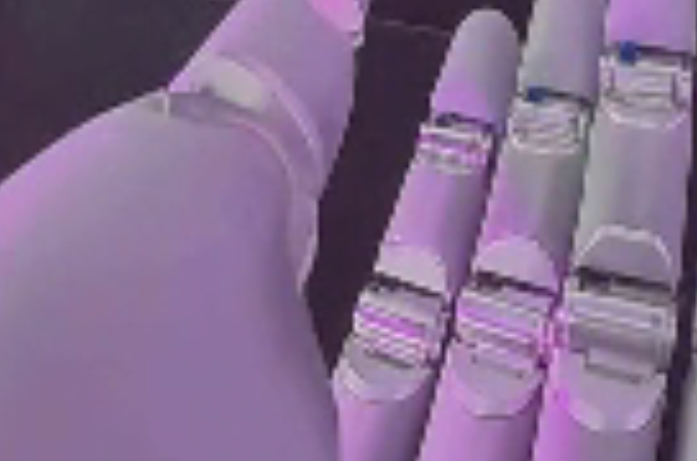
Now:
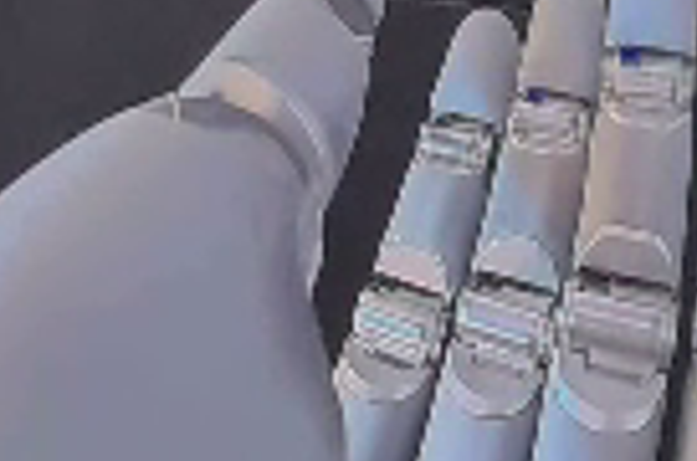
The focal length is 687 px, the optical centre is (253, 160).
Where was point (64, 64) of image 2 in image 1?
[50, 62]
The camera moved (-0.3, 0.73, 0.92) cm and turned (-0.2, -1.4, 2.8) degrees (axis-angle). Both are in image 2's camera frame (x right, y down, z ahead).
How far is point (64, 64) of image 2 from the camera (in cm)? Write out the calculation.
In image 1: (50, 62)
Lens distortion: too large to triangulate
Estimated depth ≈ 93.9 cm
